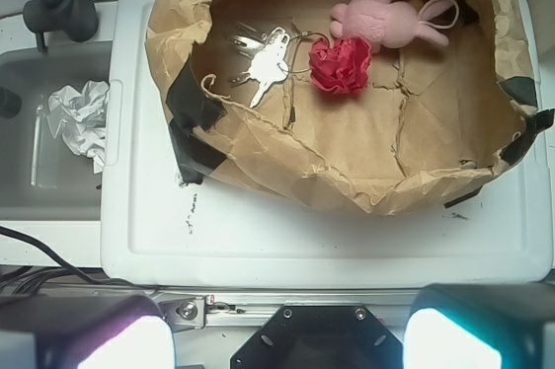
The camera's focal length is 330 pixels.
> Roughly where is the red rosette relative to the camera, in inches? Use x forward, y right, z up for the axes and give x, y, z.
10.4, 2.0, 4.3
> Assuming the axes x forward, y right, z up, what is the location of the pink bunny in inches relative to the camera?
10.5, 3.7, 6.0
